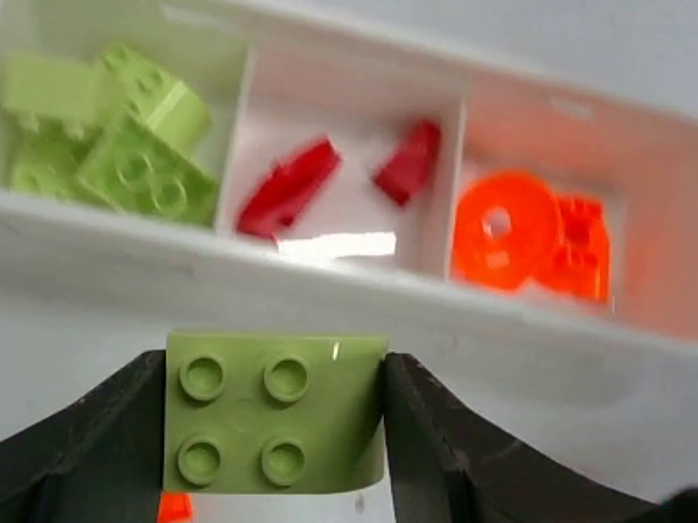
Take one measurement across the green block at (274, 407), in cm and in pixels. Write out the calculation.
Physical size ≈ 3.1 cm
Endpoints: (273, 491), (276, 334)
Size in the image = √((276 - 273)² + (491 - 334)²) = 157 px
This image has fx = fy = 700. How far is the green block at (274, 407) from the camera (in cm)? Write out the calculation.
Distance = focal length · physical size / size in the image = 700 · 3.1 / 157 = 13.8 cm
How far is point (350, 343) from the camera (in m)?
0.14
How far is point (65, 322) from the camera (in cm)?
27.1
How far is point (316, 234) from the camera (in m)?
0.29
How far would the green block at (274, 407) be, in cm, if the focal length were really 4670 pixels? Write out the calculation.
Distance = focal length · physical size / size in the image = 4670 · 3.1 / 157 = 92.2 cm
